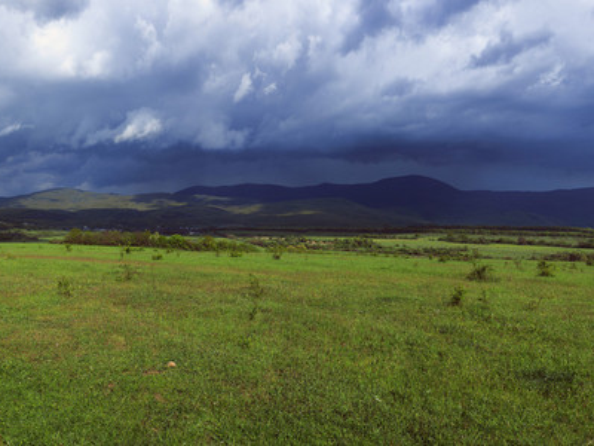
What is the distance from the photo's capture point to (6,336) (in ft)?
43.2

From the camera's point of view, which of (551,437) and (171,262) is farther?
(171,262)

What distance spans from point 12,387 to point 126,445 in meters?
4.19

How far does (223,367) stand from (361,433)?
461 cm

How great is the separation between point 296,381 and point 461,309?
11776mm

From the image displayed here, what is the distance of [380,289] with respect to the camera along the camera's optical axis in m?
25.2

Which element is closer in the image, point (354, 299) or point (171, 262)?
point (354, 299)

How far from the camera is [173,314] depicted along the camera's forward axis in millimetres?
17188

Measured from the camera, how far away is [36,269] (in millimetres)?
30213

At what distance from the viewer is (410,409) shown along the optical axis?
877 centimetres

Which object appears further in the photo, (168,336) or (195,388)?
(168,336)

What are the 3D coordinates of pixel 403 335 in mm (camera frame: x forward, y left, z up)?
(14344, -3881, -4154)

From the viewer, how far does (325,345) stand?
13239mm

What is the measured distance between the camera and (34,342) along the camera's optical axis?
41.3 ft

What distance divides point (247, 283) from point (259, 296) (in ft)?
17.3

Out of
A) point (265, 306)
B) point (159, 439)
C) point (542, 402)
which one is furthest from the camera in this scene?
point (265, 306)

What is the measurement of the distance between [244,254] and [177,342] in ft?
133

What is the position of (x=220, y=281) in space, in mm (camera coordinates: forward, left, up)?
(27337, 5488, -4226)

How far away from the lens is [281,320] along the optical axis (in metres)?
16.5

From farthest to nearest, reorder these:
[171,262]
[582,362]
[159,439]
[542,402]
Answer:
[171,262], [582,362], [542,402], [159,439]

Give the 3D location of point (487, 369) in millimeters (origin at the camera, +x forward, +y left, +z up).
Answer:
(11202, -5428, -4199)

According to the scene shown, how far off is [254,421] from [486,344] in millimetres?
9096

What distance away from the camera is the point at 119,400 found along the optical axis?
29.1 feet
